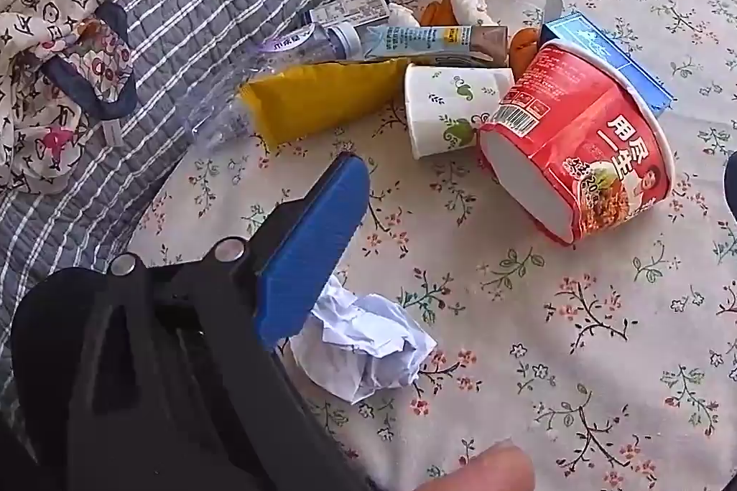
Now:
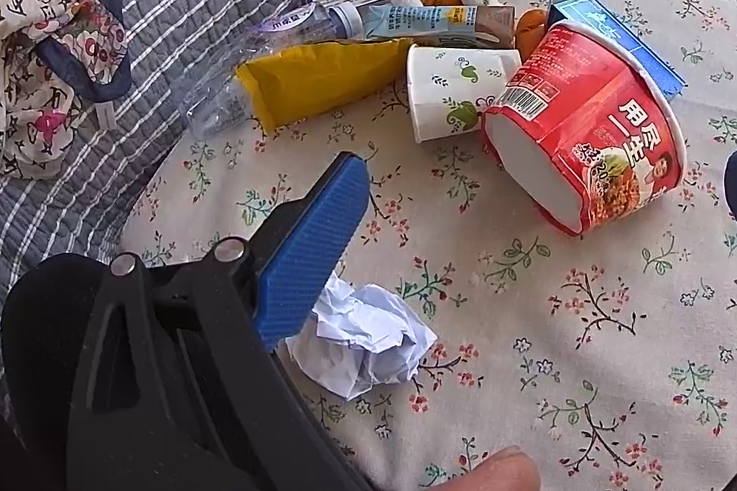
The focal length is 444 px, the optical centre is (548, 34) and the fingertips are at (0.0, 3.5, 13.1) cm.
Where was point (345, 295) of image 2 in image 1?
[349, 303]
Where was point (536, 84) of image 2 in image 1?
[527, 102]
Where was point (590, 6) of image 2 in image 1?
[581, 24]
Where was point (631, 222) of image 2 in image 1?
[622, 233]
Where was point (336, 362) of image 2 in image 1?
[340, 367]
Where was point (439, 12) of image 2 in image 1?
[435, 32]
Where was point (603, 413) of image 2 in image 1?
[597, 416]
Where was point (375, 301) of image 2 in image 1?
[377, 310]
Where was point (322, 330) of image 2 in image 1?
[327, 336]
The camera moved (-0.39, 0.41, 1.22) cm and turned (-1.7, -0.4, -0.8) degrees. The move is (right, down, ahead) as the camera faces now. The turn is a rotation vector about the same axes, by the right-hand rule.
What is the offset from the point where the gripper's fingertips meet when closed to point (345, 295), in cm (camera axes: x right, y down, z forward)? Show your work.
Same point in image 1: (349, 303)
Lens distortion: too large to triangulate
Depth by eye ≈ 17.7 cm
Right of the camera ≈ -10.1 cm
Down from the camera ≈ 13.1 cm
Offset = (right, down, depth) - fingertips = (-10.1, 13.1, 17.7) - (0.0, 3.5, 13.1) = (-10.1, 9.6, 4.6) cm
Between the fingers? no
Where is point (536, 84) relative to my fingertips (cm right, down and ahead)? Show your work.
Same point in image 1: (527, 102)
Lens distortion: small
Without the rotation = (527, 102) rotated by (1.7, 0.4, 0.8) degrees = (529, 88)
Shift in x = 529 - 536 = -7 px, too small to triangulate
Depth by eye ≈ 24.8 cm
Right of the camera = (x - centre x) × depth / focal length = (536 - 548) × 24.8 / 444 = -0.7 cm
Down from the camera = (y - centre y) × depth / focal length = (84 - 34) × 24.8 / 444 = 2.8 cm
Offset = (right, down, depth) - fingertips = (-0.7, 2.8, 24.8) - (0.0, 3.5, 13.1) = (-0.7, -0.7, 11.7) cm
Between the fingers? no
